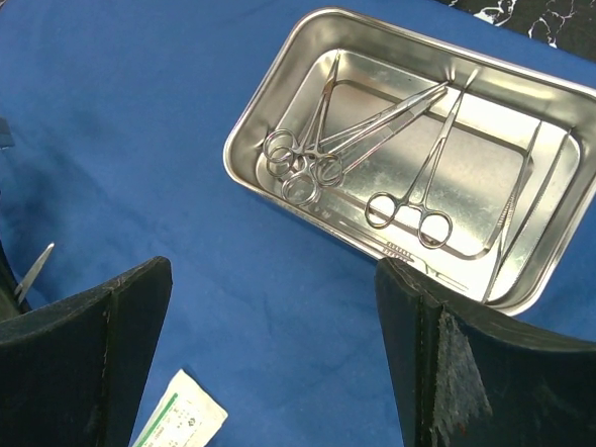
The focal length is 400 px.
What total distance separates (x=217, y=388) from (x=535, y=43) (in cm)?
36.3

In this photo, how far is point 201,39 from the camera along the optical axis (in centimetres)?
39.2

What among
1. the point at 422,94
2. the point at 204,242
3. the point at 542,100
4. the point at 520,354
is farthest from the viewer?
the point at 204,242

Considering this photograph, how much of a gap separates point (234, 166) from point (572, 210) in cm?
23.4

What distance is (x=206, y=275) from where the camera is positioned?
13.26 inches

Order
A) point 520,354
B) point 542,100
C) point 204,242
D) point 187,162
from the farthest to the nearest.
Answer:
point 187,162 > point 204,242 > point 542,100 > point 520,354

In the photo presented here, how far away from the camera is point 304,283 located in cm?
31.3

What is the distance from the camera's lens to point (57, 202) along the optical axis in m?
0.400

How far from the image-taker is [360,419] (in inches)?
11.05

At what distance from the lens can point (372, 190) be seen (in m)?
0.315

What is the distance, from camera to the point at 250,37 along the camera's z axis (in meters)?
0.376

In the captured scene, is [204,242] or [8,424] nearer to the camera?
[8,424]

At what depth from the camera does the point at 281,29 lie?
36.8 centimetres

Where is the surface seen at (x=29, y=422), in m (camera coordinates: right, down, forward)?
(-0.046, 0.034, 0.067)

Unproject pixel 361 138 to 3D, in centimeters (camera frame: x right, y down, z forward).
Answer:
(5.2, -7.0, 32.6)

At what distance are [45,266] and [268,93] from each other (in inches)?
10.90

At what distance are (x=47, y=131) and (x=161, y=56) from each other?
151 millimetres

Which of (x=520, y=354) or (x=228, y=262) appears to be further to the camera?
(x=228, y=262)

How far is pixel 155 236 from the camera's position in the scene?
35.9 cm

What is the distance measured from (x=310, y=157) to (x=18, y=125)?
1.130 ft

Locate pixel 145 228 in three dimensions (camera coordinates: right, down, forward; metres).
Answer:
(-0.140, 0.004, 0.364)

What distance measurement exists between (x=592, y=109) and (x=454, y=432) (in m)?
0.257

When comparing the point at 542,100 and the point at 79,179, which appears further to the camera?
the point at 79,179
